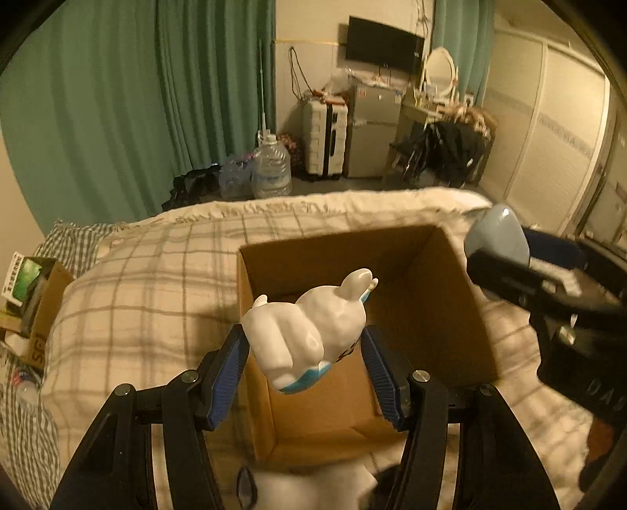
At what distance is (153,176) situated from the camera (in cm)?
136.9

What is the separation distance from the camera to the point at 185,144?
1732 mm

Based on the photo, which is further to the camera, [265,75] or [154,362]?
[265,75]

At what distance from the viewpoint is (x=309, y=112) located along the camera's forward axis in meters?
1.463

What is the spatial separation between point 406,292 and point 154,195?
1716mm

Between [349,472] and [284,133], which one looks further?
[284,133]

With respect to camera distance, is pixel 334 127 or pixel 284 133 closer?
pixel 334 127

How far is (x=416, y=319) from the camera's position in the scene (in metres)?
0.287

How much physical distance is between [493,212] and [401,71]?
7.773 feet

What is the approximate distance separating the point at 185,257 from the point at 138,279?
0.073 metres

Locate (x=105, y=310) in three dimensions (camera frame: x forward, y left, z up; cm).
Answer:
(20.5, 23.0, -4.8)

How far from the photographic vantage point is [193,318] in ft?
0.818

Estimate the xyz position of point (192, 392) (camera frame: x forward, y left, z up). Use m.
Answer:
(0.066, 0.037, -0.041)

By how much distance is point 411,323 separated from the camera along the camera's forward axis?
28.5 centimetres

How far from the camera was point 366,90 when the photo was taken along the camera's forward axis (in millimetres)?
1355

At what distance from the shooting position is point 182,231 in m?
0.363

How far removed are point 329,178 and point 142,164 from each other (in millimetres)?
1412

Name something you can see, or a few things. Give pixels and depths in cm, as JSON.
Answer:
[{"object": "mini fridge", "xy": [372, 130], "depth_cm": 159.2}, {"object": "suitcase", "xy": [325, 137], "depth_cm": 156.8}, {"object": "open cardboard box", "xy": [451, 314], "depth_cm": 22.8}, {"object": "plaid blanket", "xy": [157, 275], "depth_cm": 26.4}]
